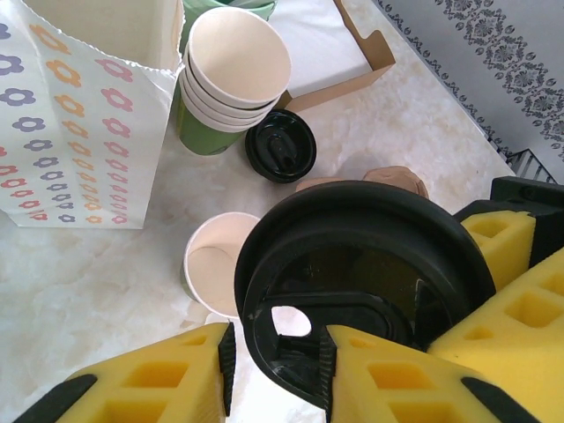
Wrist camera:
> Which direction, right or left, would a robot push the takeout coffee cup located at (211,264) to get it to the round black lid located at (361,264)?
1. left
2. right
2.
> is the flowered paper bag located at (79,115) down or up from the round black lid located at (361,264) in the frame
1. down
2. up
2.
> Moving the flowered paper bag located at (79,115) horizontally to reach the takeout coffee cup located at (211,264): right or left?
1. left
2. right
2.
